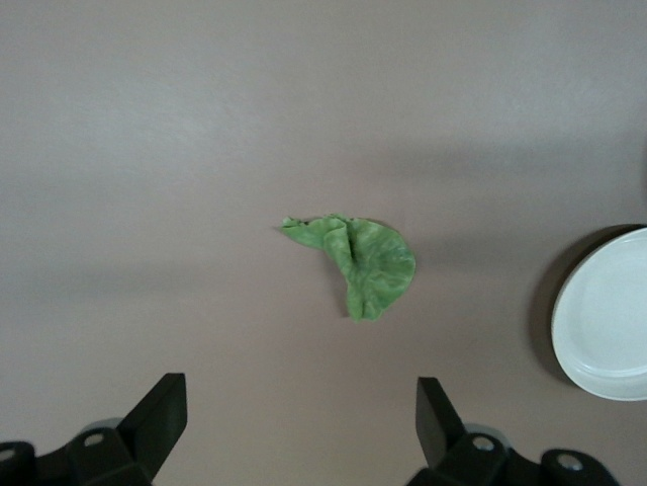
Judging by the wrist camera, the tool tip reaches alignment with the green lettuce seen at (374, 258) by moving up.
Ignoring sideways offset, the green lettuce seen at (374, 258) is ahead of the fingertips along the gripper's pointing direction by 9.7 in.
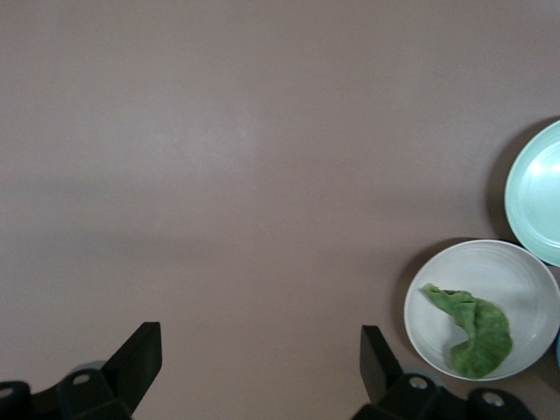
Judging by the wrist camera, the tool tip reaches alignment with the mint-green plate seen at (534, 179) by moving up.
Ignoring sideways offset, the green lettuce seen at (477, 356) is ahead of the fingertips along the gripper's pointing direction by 11.2 in.
